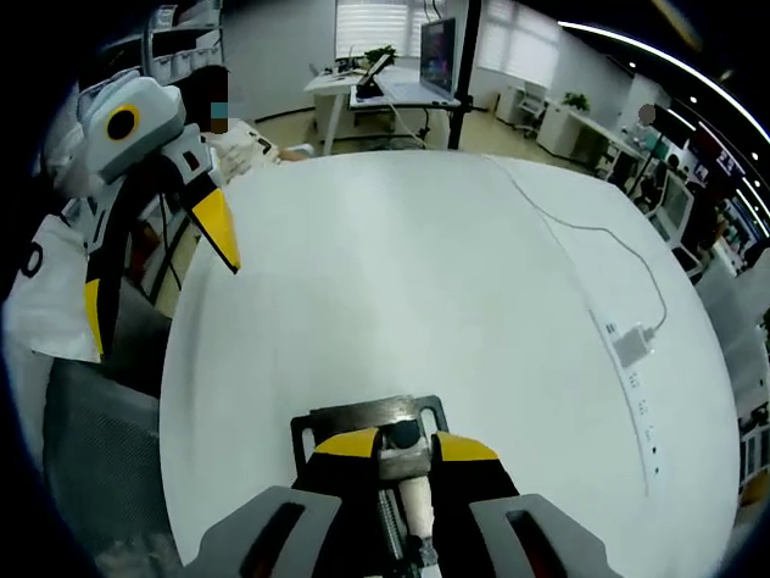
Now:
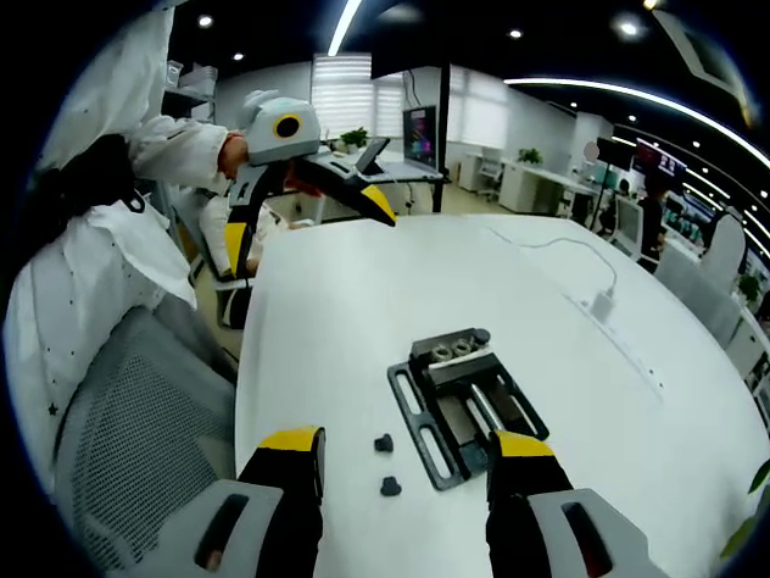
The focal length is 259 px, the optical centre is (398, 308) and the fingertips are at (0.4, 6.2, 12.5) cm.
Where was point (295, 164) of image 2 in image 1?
[153, 163]
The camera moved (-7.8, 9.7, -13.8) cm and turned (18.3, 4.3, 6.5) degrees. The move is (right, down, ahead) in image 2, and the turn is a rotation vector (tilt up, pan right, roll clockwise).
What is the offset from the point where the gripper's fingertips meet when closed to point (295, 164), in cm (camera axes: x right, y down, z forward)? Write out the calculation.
In image 1: (153, 163)
Lens distortion: too large to triangulate
Estimated depth ≈ 22.6 cm
Right of the camera ≈ -10.9 cm
Down from the camera ≈ -15.2 cm
Offset = (right, down, depth) - fingertips = (-10.9, -15.2, 22.6) - (0.4, 6.2, 12.5) = (-11.3, -21.4, 10.1) cm
Between the fingers? no
